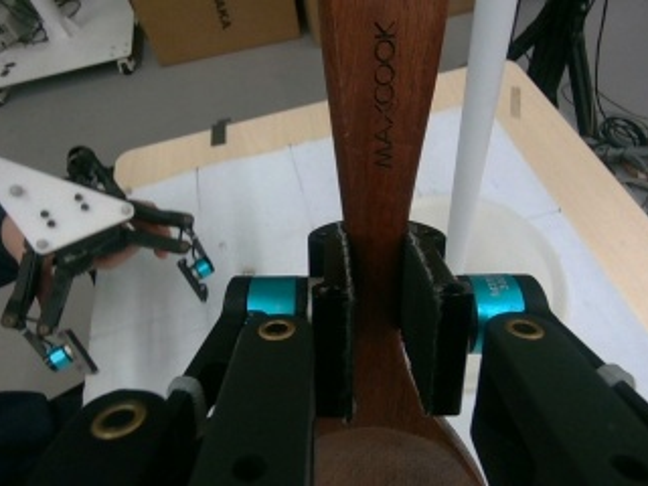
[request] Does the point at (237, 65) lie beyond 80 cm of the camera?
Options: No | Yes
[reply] Yes
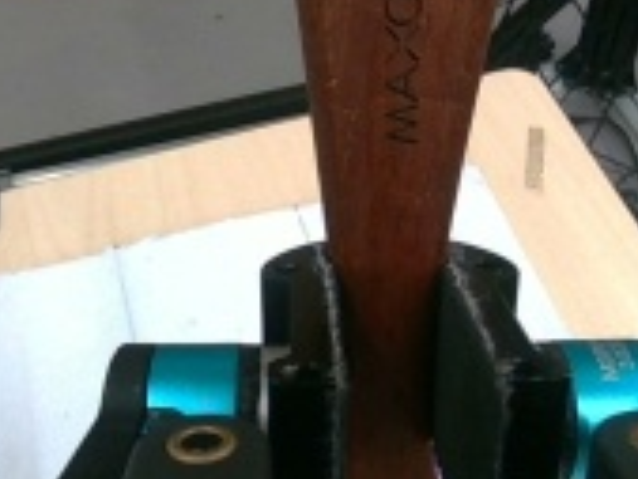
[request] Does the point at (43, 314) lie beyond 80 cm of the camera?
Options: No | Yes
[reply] No
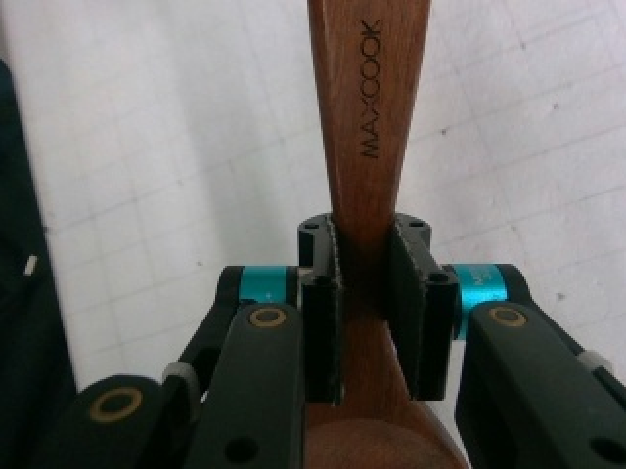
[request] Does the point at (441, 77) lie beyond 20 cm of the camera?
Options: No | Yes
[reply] No
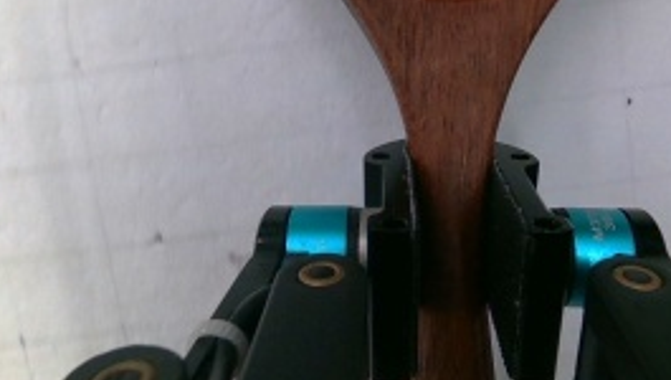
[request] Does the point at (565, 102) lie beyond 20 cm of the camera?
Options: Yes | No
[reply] No
